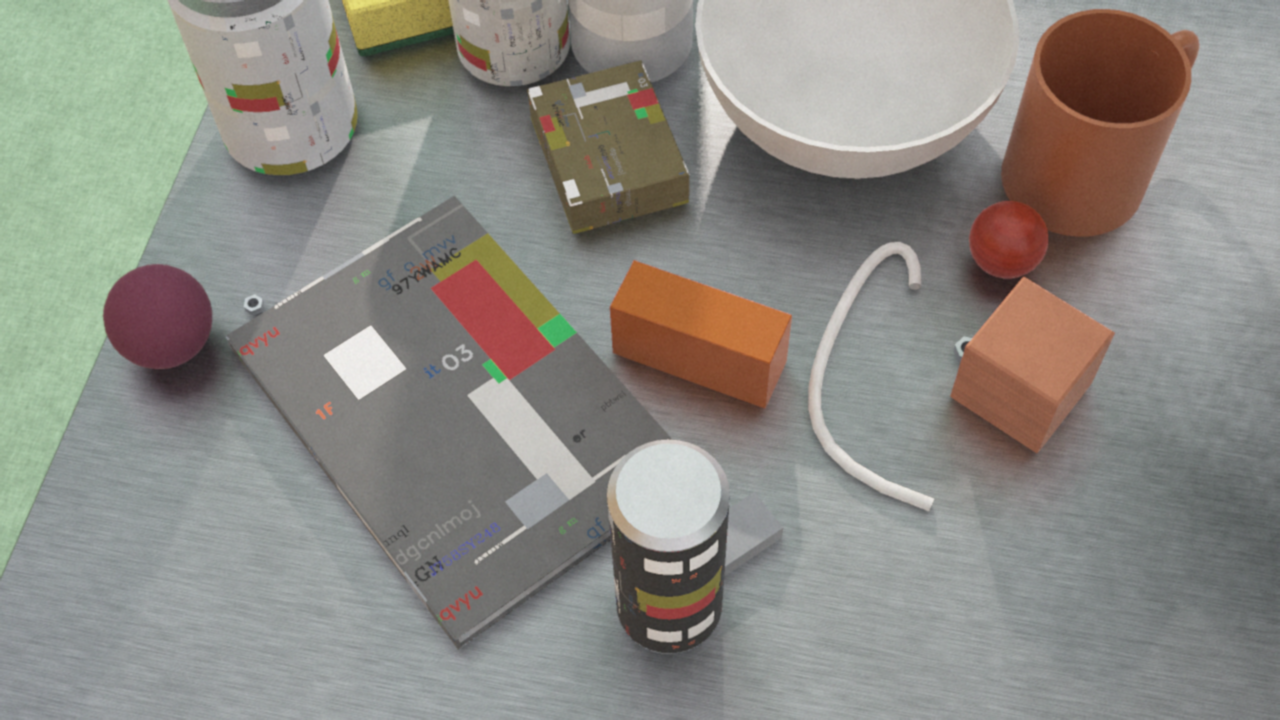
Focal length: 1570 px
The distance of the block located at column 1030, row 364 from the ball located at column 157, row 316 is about 17.8 inches.
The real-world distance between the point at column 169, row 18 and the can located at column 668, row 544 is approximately 63.8 inches.
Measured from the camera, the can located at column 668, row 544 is 26.2 inches away.
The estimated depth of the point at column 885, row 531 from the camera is 31.9 inches.
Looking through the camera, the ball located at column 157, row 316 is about 32.4 inches away.
